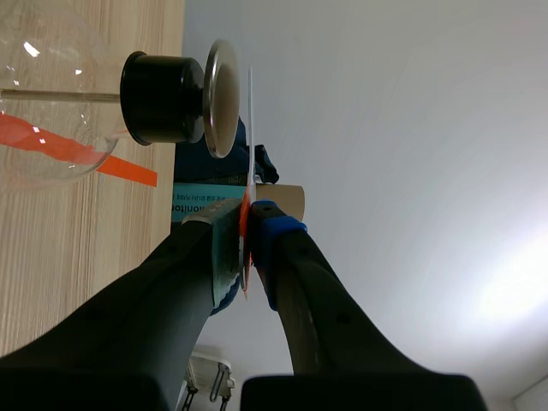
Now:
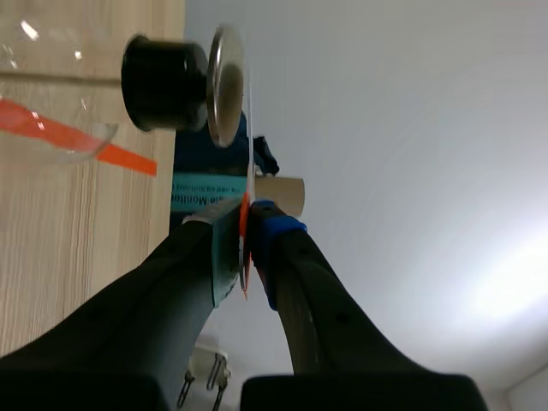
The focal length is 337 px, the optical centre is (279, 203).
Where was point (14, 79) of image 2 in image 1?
[16, 96]
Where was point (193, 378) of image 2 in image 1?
[196, 390]
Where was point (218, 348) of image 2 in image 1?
[221, 358]
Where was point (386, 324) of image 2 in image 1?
[390, 330]
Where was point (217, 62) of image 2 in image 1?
[213, 76]
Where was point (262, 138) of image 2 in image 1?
[261, 146]
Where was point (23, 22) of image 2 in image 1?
[24, 42]
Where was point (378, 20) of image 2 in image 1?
[372, 29]
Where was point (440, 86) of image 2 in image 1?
[435, 91]
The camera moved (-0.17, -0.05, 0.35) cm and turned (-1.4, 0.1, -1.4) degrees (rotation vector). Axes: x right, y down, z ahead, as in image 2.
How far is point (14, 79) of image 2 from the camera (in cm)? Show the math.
Match in image 1: (16, 96)
Lens distortion: small
Corrected for the turn = (16, 96) rotated by (1.4, -0.1, 1.4) degrees = (16, 80)
Disparity in x = 16 − 14 = 2 px, too small to triangulate
Depth by eye ≈ 21.3 cm
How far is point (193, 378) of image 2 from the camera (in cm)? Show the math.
Match in image 1: (196, 390)
Lens distortion: small
Corrected for the turn = (196, 390) rotated by (1.4, -0.1, 1.4) degrees = (192, 377)
Disparity in x = 192 − 193 = -1 px, too small to triangulate
Depth by eye ≈ 224.7 cm
